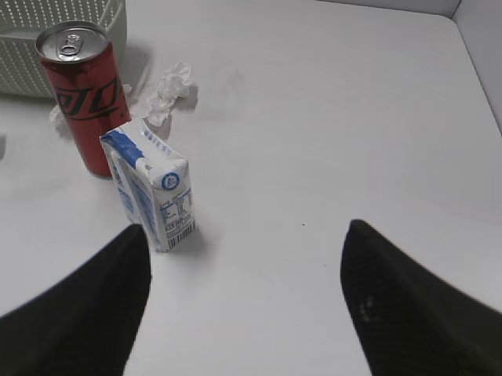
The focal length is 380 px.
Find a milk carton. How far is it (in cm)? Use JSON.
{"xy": [150, 174], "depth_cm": 26.4}
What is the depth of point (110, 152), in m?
0.286
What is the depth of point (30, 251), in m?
0.334
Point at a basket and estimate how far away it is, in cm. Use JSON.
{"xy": [23, 17], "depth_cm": 53.1}
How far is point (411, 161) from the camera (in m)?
0.430
